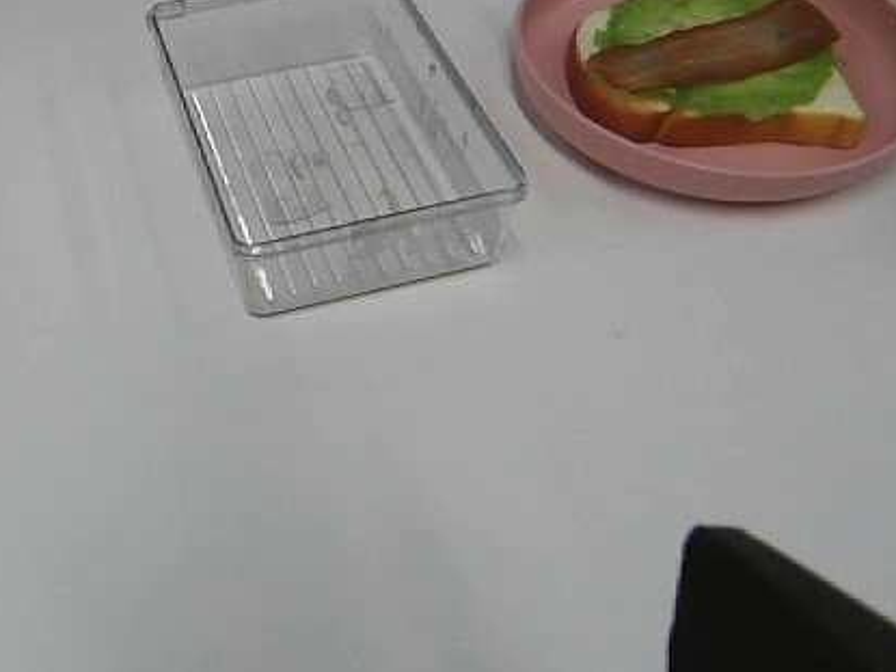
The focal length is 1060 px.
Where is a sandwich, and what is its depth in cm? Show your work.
Position in the image: (696, 61)
Endpoints: (568, 61), (838, 61)
Apparent size = 838 - 568 = 270 px
Physical size ≈ 13.3 cm
Distance = focal length * physical size / apparent size = 1060 * 13.3 / 270 = 52.2 cm
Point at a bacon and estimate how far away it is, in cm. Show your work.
Position in the image: (782, 33)
Endpoints: (609, 83), (826, 18)
Apparent size = sqrt((826 - 609)^2 + (83 - 18)^2) = 227 px
Physical size ≈ 11.9 cm
Distance = focal length * physical size / apparent size = 1060 * 11.9 / 227 = 55.6 cm
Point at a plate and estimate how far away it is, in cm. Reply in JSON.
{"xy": [888, 59], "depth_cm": 55.9}
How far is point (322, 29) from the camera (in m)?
0.58
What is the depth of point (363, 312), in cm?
47.7
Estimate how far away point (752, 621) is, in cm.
10.3
